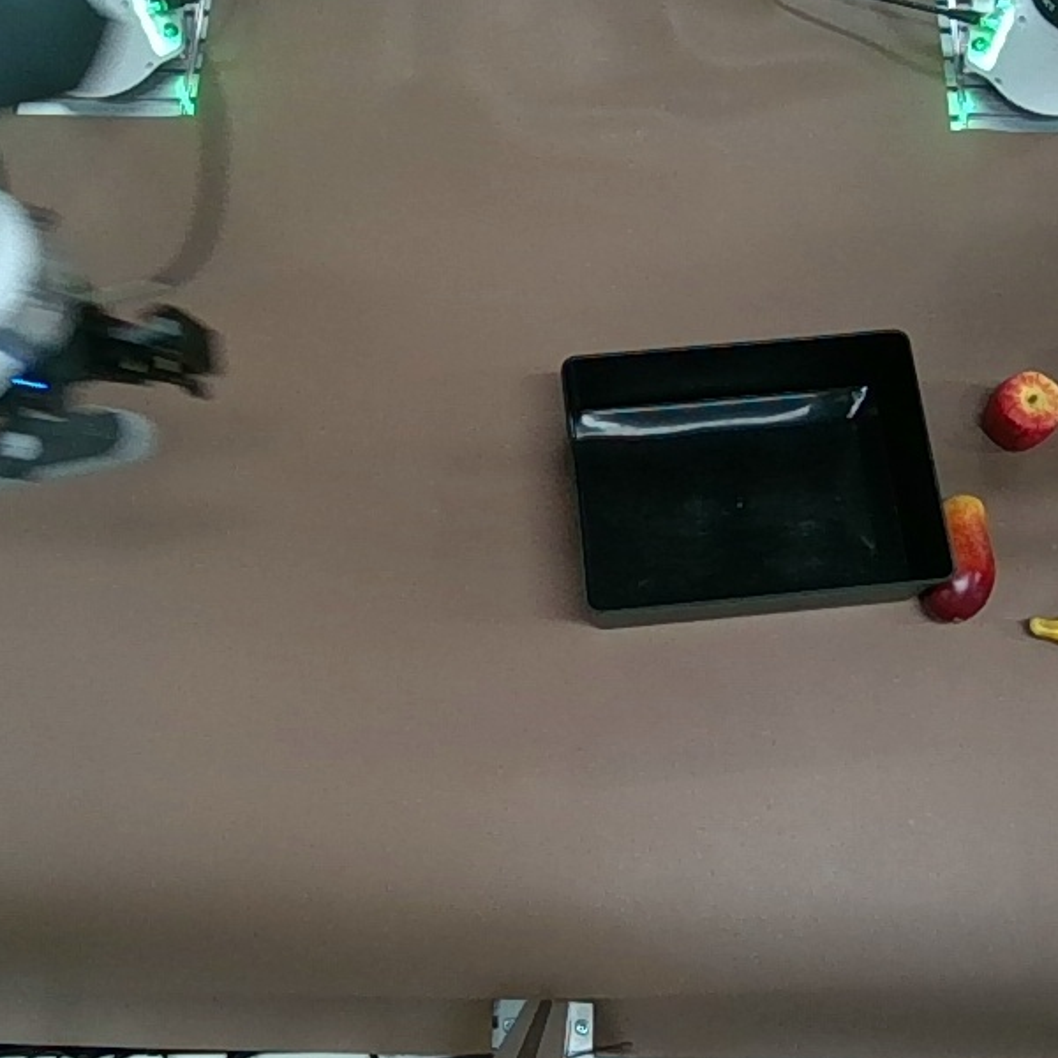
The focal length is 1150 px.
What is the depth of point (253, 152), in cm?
124.3
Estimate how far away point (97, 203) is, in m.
1.219
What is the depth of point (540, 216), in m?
1.218
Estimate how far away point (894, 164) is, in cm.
123.4
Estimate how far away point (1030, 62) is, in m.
1.219
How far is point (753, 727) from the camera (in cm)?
104.5
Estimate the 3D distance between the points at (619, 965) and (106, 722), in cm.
50.6
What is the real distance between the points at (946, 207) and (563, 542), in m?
0.547
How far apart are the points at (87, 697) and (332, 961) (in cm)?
32.7
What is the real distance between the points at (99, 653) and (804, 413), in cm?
71.1
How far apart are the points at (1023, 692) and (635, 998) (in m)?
0.444
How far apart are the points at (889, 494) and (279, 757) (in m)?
0.623
